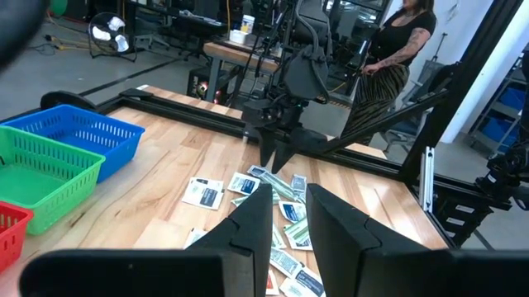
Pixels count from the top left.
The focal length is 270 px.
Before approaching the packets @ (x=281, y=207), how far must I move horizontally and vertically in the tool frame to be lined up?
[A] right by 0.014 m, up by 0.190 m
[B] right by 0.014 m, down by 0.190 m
B
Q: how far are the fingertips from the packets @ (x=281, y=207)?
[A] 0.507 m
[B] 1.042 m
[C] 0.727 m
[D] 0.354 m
D
